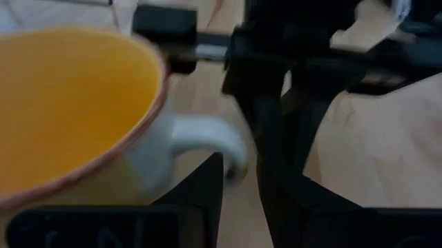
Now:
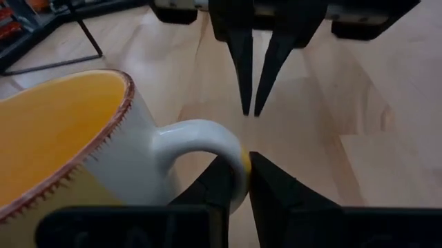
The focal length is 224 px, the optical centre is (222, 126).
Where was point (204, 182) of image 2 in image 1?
on the gripper
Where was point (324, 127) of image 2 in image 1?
hidden
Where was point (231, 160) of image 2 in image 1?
on the gripper
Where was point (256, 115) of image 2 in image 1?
moved
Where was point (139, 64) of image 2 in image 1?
hidden
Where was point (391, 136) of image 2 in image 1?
[352, 131]
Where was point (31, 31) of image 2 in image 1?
out of view
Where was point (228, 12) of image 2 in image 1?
moved
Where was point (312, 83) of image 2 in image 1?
hidden
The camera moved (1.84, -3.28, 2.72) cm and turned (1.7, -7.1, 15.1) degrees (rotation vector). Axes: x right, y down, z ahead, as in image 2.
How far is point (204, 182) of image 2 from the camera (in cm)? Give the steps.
Same point in image 1: it moves with the camera, so can't triangulate
Estimated depth ≈ 7.2 cm
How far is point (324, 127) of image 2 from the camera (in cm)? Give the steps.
Same point in image 1: hidden, so can't triangulate
Estimated depth ≈ 19.1 cm
